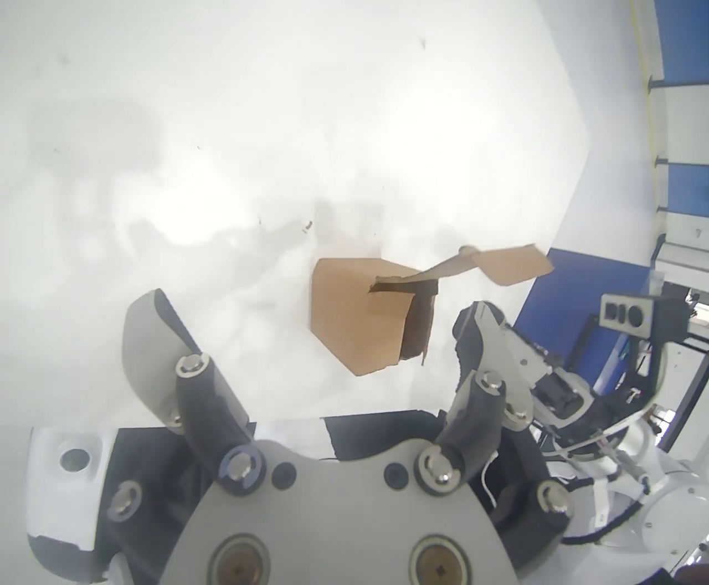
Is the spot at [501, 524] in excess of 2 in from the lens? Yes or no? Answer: Yes.
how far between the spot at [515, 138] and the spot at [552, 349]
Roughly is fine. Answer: 47 cm.
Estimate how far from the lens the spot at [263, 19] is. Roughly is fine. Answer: 17 cm.
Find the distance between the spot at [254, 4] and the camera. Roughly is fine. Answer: 17 cm.
